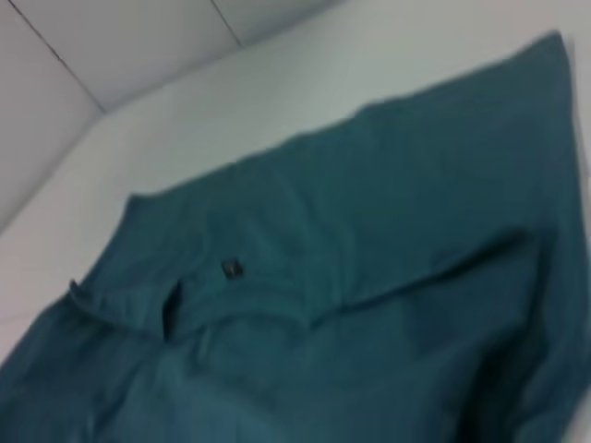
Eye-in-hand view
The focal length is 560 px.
What depth does the camera see the shirt @ 369,277 at? No need to be exact.
Answer: About 15 inches
Quick one: depth of the spot at 132,55? No need to be exact.
Answer: About 42 inches
Give me the depth of the spot at 478,270. No need to be exact.
Answer: About 13 inches
How much further away from here is the spot at 19,149 than the spot at 571,118? No need to be exact.
Answer: About 26 inches
Say how far the shirt @ 369,277 is from the spot at 19,149. No need to be exact.
Answer: About 35 inches
Of the spot at 402,317 and the spot at 512,41, which one is farther from the camera?
Answer: The spot at 512,41
the depth at the spot at 289,214? No need to be exact.
Answer: About 20 inches
Please determine how far apart the spot at 478,270 and the spot at 132,55 are. No need to be exact.
Answer: About 36 inches
